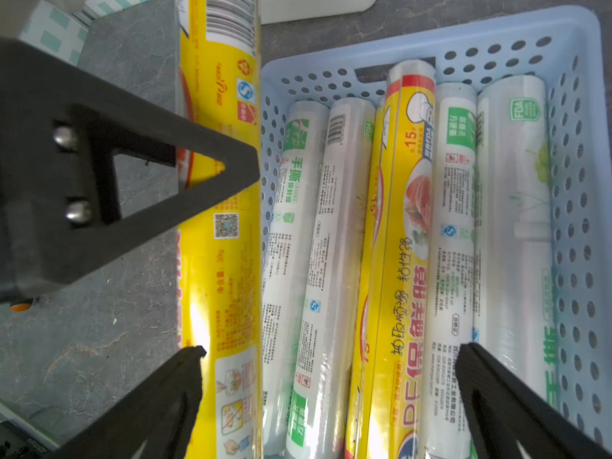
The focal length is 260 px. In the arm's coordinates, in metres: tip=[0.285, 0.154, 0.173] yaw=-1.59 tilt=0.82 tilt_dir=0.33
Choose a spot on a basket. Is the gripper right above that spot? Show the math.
Basket: pixel (591, 112)
Spot straight below the gripper: (374, 338)
Offset right in the image ≈ 0.139 m
Offset up in the image ≈ 0.124 m
Image right, in the arm's axes = (cos(yaw), sin(yaw)) = (cos(-1.59), sin(-1.59)) = (-0.019, -1.000)
Image up, in the arm's axes = (-sin(yaw), cos(yaw)) = (1.000, -0.019)
Move = offset right * image right + offset up * image up = 0.139 * (-0.019, -1.000) + 0.124 * (1.000, -0.019) = (0.121, -0.141) m
New position = tip + move = (0.285, 0.154) + (0.121, -0.141) = (0.406, 0.013) m
Length of the move = sqrt(0.121^2 + (-0.141)^2) = 0.186 m
Lined up (within 0.02 m)? 0.186 >= 0.02, so no
